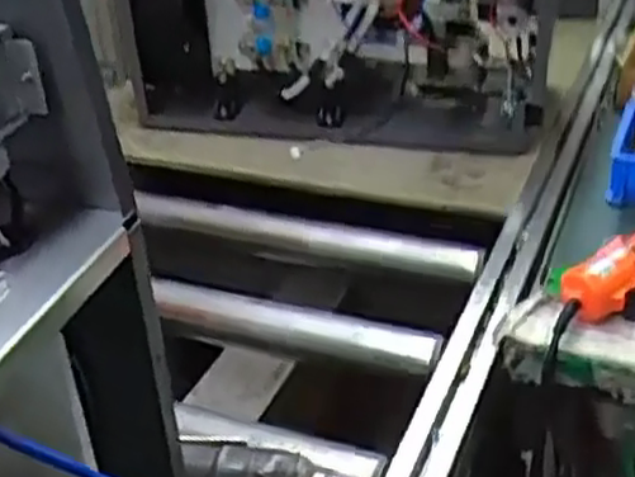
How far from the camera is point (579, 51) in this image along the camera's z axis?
1568 mm

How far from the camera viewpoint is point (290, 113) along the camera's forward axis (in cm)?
113.3

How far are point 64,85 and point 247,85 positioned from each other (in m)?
0.746

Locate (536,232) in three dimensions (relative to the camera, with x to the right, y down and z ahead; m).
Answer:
(0.218, -0.006, 0.871)

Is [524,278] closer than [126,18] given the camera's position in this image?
Yes

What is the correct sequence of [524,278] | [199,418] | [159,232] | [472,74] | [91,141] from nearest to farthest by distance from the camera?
[91,141] < [199,418] < [524,278] < [159,232] < [472,74]

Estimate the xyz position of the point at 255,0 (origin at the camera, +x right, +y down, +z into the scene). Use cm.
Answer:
(-7.4, -28.3, 105.3)

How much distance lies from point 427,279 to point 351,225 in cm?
10.5

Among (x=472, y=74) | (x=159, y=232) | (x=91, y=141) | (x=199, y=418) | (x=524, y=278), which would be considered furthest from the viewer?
(x=472, y=74)

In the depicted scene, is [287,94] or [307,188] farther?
[287,94]

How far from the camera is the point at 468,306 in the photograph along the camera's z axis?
771 mm

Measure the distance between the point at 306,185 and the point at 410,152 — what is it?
0.441 ft

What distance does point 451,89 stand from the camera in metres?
1.122

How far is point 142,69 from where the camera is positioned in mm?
1159

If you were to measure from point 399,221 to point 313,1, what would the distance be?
28.7cm

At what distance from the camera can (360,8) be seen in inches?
39.54

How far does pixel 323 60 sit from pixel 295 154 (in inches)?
6.86

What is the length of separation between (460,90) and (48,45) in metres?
0.801

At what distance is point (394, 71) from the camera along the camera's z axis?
112.0 centimetres

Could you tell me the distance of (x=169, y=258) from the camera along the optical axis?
1.029 metres

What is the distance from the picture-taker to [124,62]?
1.171 m

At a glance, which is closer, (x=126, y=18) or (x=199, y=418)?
(x=199, y=418)

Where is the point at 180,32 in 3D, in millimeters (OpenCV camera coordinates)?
(-175, -264, 1135)
